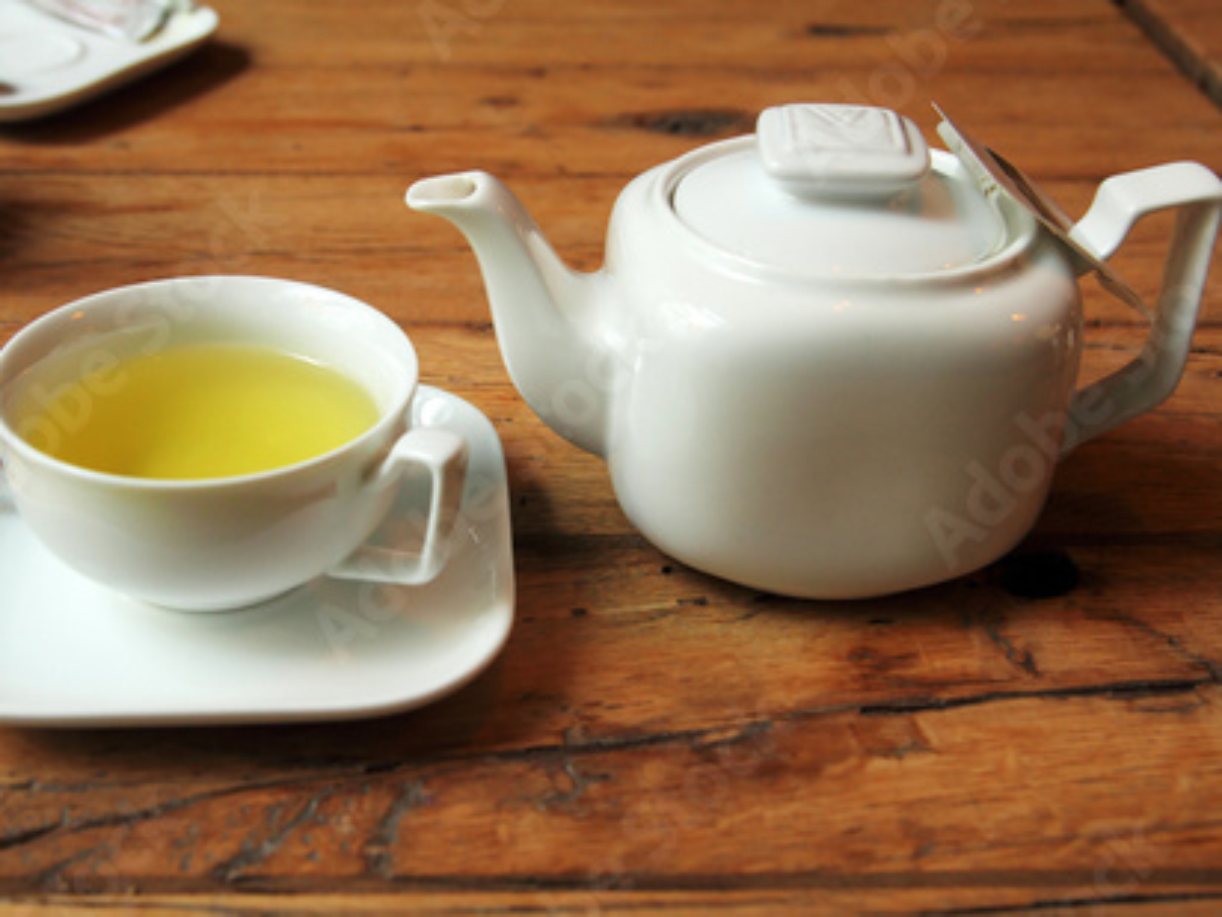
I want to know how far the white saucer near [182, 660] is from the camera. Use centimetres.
52.3 centimetres from the camera.
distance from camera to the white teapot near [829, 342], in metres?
It's roughly 0.511 metres from the lens.
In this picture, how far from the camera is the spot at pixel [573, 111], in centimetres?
Roughly 87.6 centimetres.
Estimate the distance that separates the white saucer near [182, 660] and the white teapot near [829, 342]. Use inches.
It's about 6.8 inches.
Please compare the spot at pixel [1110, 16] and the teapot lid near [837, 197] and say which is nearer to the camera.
The nearer one is the teapot lid near [837, 197].
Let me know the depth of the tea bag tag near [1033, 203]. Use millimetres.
Looks like 543 millimetres.
